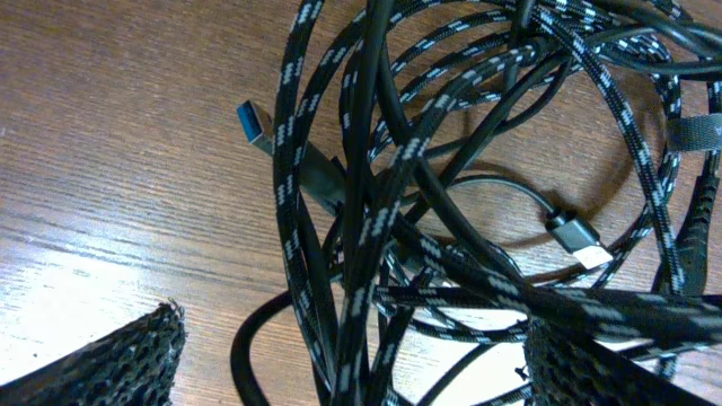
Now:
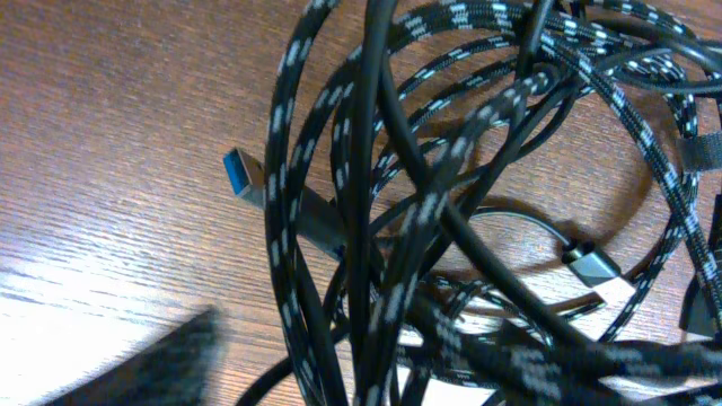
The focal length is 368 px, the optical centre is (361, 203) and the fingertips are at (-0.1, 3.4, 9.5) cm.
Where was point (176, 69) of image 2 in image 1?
[194, 21]
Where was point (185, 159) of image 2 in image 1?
[204, 110]
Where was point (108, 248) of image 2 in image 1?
[132, 198]
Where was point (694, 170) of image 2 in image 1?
[677, 151]
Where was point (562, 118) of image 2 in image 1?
[552, 94]
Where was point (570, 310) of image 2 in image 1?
[552, 280]
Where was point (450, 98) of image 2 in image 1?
[447, 67]
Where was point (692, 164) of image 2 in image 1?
[676, 145]
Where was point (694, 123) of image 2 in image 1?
[678, 105]
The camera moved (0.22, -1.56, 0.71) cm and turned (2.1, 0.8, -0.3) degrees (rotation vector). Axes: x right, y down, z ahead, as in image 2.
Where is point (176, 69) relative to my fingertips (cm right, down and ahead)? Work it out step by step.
Same point in image 1: (194, 21)
Lens distortion: small
With the camera's turn undone = (194, 21) rotated by (-2.1, -0.8, 0.3) degrees = (192, 36)
Parallax in y = 36 - 69 = -33 px
Pixels from centre = 36 - 203 = -167 px
Depth = (focal length × move down - pixels from centre × move ahead) / parallax = (368 × (-1.56) - (-167) × 0.71) / (-33) = (-574.08 - (-118.57)) / (-33) = -455.51 / (-33) = 13.8 cm
Right of the camera = (x - centre x) × depth / focal length = (176 - 361) × 13.8 / 368 = -6.9 cm
Down from the camera = (y - centre y) × depth / focal length = (69 - 203) × 13.8 / 368 = -5.0 cm
Offset = (right, down, depth) - fingertips = (-6.9, -5.0, 13.8) - (-0.1, 3.4, 9.5) = (-6.8, -8.4, 4.3) cm
Would the fingertips close on that exact spot? no
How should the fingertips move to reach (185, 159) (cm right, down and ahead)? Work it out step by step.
Same point in image 1: (204, 110)
Lens distortion: small
With the camera's turn undone = (204, 110) rotated by (-2.1, -0.8, 0.3) degrees = (200, 123)
Parallax in y = 123 - 159 = -36 px
Pixels from centre = 123 - 203 = -80 px
Depth = (focal length × move down - pixels from centre × move ahead) / parallax = (368 × (-1.56) - (-80) × 0.71) / (-36) = (-574.08 - (-56.8)) / (-36) = -517.28 / (-36) = 14.4 cm
Right of the camera = (x - centre x) × depth / focal length = (185 - 361) × 14.4 / 368 = -6.9 cm
Down from the camera = (y - centre y) × depth / focal length = (159 - 203) × 14.4 / 368 = -1.7 cm
Offset = (right, down, depth) - fingertips = (-6.9, -1.7, 14.4) - (-0.1, 3.4, 9.5) = (-6.8, -5.1, 4.9) cm
Would the fingertips close on that exact spot? no
